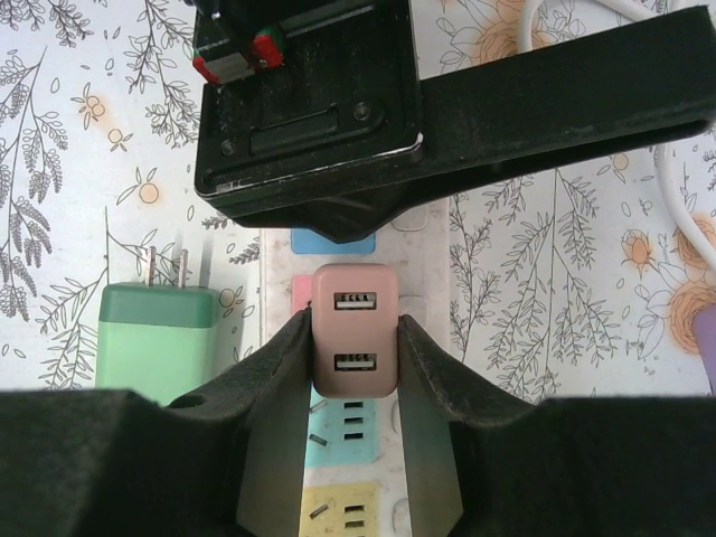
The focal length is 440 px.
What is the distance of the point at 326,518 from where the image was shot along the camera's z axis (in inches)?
6.82

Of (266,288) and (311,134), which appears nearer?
(311,134)

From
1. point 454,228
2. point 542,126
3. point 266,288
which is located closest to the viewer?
point 542,126

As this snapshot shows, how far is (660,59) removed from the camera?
0.246 ft

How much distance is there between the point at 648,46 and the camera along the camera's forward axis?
76 mm

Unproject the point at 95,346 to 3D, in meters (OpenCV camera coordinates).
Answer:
(-0.113, 0.034, 0.186)

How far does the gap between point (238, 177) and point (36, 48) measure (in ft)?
0.52

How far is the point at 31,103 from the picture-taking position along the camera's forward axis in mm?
182

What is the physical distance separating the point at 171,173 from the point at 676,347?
27.5 cm

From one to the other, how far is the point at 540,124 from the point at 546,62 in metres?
0.01

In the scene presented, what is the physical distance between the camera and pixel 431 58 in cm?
21.5

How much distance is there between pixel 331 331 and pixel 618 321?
0.18m

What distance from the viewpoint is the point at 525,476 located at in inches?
1.49

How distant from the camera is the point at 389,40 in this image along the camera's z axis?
89 mm

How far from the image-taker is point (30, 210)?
0.18 m

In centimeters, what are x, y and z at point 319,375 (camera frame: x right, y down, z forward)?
(-1.2, 3.2, 13.0)

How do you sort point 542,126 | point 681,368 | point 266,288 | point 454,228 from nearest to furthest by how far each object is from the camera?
point 542,126, point 266,288, point 454,228, point 681,368

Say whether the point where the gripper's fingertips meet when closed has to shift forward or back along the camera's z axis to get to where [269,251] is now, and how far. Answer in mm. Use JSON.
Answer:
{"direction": "forward", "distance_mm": 21}

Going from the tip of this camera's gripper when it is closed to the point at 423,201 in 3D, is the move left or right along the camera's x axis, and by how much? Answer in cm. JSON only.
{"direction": "right", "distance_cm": 2.0}

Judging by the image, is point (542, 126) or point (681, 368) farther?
point (681, 368)

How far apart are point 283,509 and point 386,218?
0.306 ft

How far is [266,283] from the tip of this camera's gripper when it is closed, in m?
0.04

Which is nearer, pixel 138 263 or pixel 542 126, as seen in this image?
pixel 542 126

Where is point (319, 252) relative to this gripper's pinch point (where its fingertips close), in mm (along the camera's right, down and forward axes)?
(-14, -25, 24)

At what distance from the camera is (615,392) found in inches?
9.17

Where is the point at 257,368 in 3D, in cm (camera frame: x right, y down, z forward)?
(-2.2, 2.2, 9.4)
